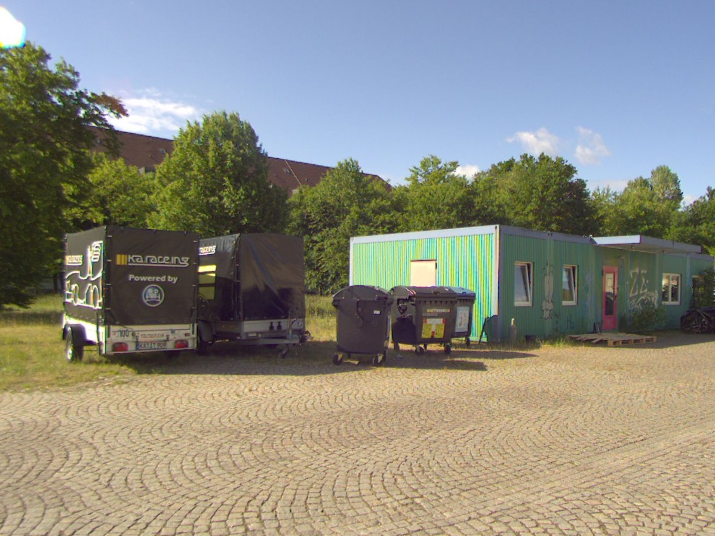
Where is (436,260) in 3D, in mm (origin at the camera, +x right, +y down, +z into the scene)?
(2260, -207, 16709)

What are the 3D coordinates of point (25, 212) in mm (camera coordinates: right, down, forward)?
(-13897, -2245, 25339)

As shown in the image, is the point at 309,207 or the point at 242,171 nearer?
the point at 242,171

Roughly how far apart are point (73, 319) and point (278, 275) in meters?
3.88

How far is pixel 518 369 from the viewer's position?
1018 cm

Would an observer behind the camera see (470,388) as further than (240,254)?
No

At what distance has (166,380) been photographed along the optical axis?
8.86 m

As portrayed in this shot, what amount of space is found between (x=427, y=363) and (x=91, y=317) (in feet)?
19.3

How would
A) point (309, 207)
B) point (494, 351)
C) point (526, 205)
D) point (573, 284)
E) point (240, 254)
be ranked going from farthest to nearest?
point (309, 207)
point (526, 205)
point (573, 284)
point (494, 351)
point (240, 254)

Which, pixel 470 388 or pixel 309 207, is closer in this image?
pixel 470 388

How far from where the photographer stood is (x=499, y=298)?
1530 cm

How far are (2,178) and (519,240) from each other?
71.3 ft

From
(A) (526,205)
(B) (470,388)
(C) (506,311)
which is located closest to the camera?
(B) (470,388)

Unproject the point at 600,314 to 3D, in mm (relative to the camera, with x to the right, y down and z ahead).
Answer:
(7937, 1445, 18881)

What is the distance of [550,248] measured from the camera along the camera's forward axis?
17.0 metres

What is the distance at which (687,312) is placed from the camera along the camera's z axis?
2019 centimetres

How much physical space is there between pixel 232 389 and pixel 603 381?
587 cm

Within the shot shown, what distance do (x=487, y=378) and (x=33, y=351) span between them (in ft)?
27.9

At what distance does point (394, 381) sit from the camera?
8.76 meters

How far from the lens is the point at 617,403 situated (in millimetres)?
7681

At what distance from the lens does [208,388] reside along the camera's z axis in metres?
8.21

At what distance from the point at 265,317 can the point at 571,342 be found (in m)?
8.05

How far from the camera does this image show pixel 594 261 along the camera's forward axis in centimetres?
1850
